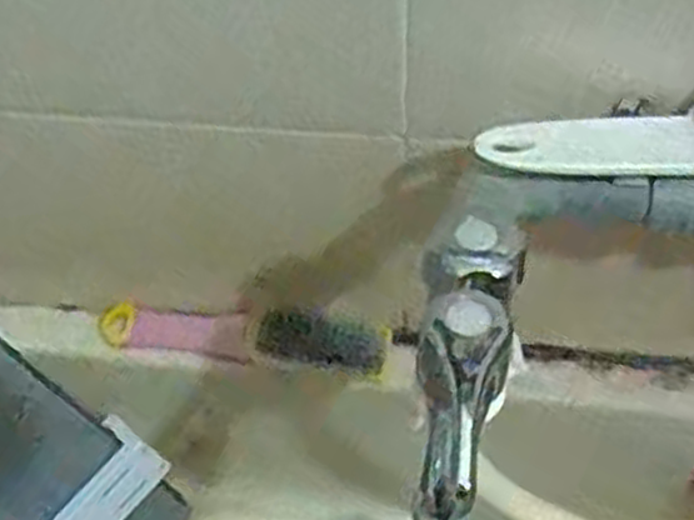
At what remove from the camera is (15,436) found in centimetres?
58.2

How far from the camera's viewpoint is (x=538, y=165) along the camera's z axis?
0.379 metres

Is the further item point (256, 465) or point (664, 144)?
point (256, 465)

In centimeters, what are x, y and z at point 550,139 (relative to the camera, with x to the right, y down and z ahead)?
(8.1, -4.8, 37.8)

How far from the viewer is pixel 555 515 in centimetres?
45.6

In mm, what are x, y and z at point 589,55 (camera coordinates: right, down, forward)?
(172, -145, 673)

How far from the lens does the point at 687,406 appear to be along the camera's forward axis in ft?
1.886

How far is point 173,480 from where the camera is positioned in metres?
0.682

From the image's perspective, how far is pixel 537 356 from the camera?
0.591m

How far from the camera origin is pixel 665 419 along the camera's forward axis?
0.582 m

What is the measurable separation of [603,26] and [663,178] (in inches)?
12.66

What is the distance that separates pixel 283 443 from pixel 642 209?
381 mm

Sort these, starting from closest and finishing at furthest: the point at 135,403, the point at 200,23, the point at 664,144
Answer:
1. the point at 664,144
2. the point at 135,403
3. the point at 200,23

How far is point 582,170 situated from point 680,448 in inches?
11.60

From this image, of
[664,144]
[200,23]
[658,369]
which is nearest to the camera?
[664,144]

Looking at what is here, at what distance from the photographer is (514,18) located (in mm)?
679

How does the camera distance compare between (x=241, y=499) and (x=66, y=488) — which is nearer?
(x=66, y=488)

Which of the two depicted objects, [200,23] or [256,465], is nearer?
[256,465]

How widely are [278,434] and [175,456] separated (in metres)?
0.075

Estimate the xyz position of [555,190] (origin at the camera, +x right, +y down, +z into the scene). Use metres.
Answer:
(0.084, -0.028, 0.384)

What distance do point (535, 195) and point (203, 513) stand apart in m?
0.410

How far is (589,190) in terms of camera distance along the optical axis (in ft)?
1.258

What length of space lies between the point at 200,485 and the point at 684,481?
1.101 ft
